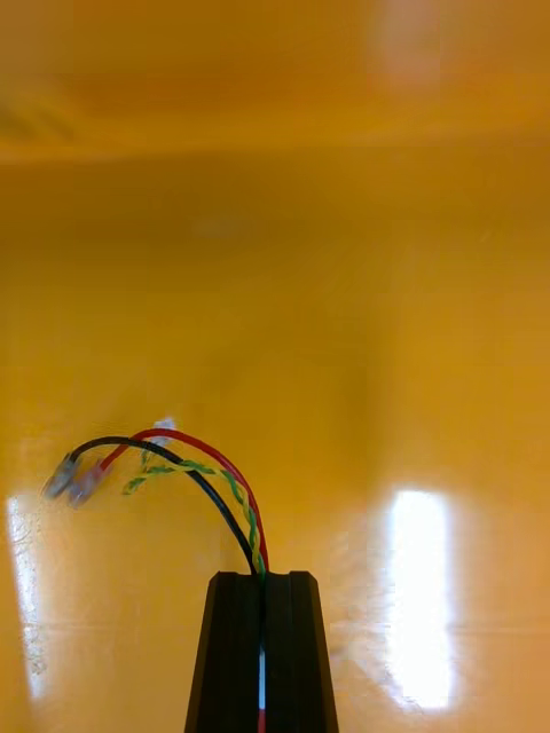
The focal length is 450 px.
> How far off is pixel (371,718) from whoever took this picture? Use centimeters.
14.9 cm
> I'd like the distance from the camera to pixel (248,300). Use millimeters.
134 mm
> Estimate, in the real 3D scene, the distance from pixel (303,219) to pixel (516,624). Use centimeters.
14.4 cm
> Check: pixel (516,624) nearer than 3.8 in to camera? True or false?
false
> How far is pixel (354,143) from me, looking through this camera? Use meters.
0.127 m
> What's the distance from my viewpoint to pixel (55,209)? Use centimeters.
13.3 cm
